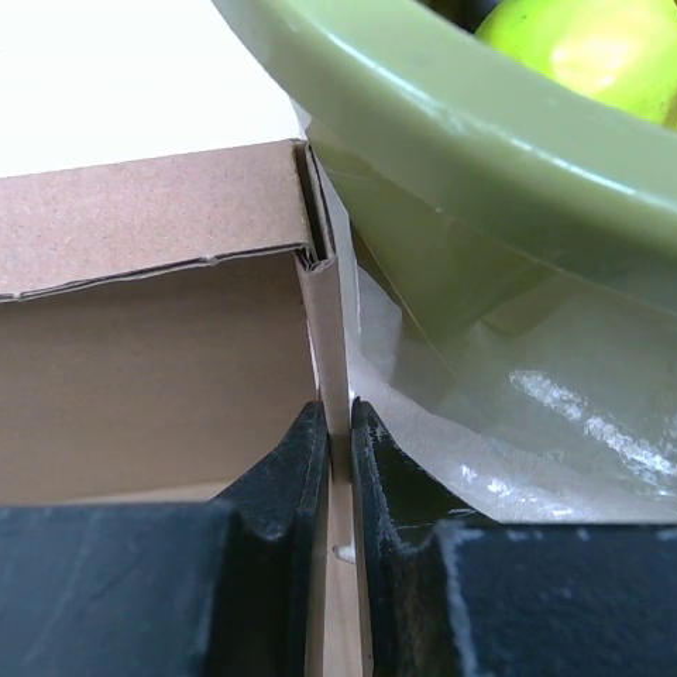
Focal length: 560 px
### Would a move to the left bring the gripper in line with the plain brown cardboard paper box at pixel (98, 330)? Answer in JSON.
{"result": true}

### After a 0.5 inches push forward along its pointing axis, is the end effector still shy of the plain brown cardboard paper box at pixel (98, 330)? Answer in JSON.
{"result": true}

